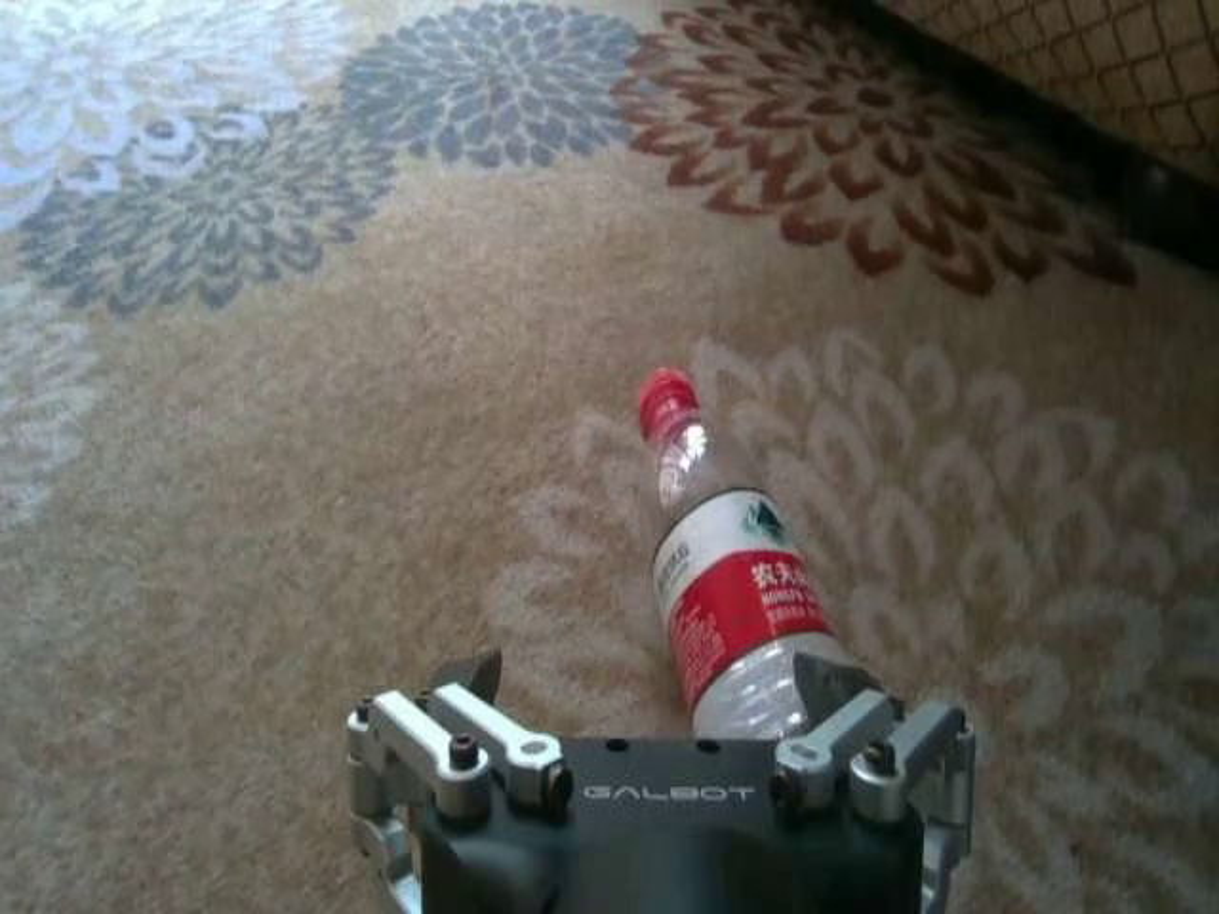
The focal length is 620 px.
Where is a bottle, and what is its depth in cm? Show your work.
Location: (738, 604)
Edges: (653, 593), (783, 522)
Size in pixels = √((783 − 653)² + (593 − 522)²) = 148 px
Actual size ≈ 5.7 cm
Depth = focal length × actual size / size in pixels = 620 × 5.7 / 148 = 23.9 cm
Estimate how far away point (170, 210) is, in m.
0.51
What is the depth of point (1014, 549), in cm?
32.8
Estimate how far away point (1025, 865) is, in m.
0.24
